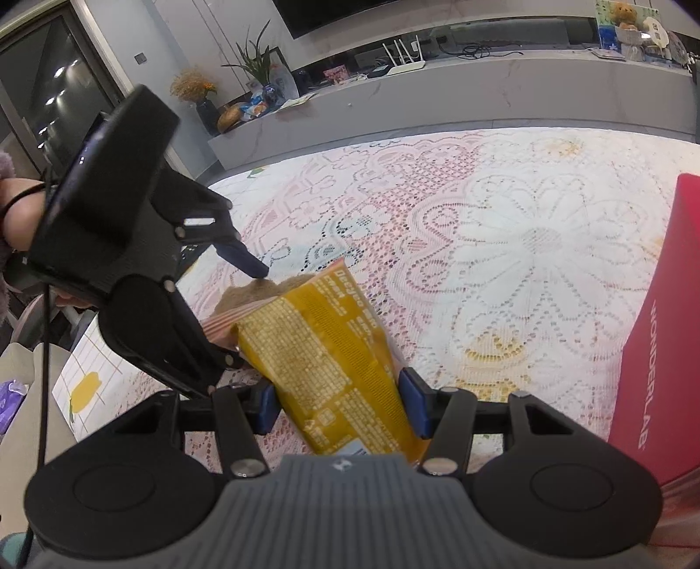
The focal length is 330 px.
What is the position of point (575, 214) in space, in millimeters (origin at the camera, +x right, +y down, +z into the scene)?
(193, -69, 220)

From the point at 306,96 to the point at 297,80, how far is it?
0.260 metres

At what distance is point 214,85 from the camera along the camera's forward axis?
77.45 inches

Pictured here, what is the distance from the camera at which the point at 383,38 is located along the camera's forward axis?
1.343 m

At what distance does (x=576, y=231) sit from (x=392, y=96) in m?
1.503

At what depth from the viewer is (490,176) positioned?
0.979 feet

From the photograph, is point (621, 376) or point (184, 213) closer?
point (621, 376)

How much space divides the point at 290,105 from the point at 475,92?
102.5 centimetres

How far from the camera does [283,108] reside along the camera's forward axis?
167.6 centimetres

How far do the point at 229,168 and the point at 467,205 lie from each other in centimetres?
246.3

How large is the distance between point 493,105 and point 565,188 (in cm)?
130.9

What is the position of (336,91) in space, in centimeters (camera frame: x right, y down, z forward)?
(-4.8, -107.6, 148.6)

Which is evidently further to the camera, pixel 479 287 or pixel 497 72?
pixel 497 72

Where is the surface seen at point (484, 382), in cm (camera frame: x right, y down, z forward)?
(8.0, 5.0, 17.2)

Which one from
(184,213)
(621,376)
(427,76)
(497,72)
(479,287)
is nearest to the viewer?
(621,376)

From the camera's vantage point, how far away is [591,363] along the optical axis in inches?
5.81

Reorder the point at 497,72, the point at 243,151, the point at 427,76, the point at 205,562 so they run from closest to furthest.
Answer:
1. the point at 205,562
2. the point at 497,72
3. the point at 427,76
4. the point at 243,151

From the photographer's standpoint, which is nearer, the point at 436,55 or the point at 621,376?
the point at 621,376

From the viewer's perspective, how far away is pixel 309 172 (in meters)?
0.479

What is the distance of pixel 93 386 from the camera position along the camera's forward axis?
347mm

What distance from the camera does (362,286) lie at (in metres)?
0.268

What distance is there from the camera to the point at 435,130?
4.592 feet

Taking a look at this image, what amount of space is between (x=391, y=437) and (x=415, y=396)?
0.84 inches
